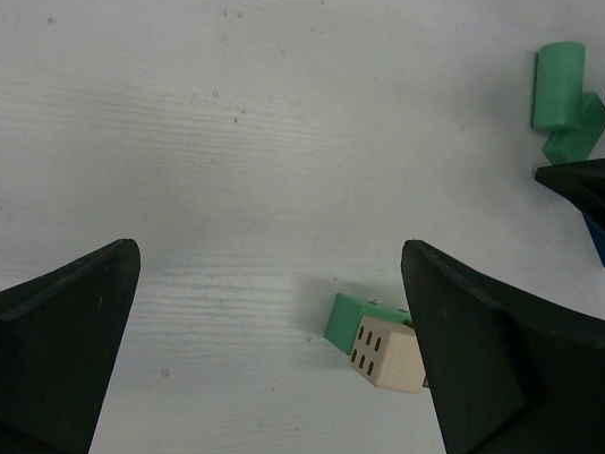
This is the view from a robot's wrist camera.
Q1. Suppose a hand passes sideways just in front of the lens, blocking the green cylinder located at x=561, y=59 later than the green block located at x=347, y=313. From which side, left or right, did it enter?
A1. left

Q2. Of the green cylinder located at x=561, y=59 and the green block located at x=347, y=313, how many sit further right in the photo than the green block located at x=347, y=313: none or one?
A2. one

